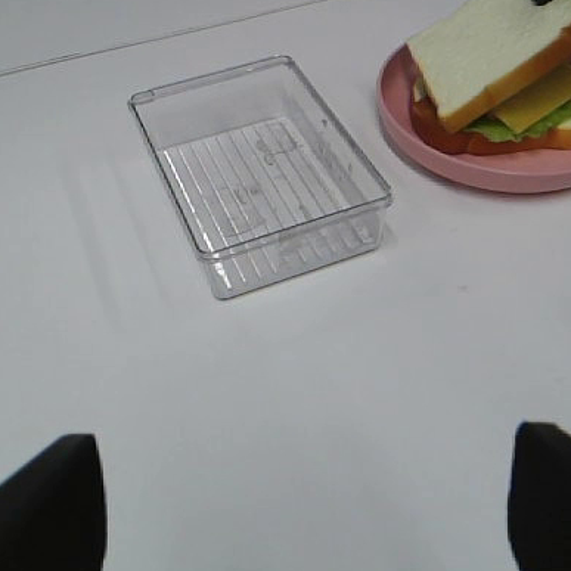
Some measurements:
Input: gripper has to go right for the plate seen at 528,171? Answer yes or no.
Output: Yes.
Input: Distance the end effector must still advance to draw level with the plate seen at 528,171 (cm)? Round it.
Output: 41 cm ahead.
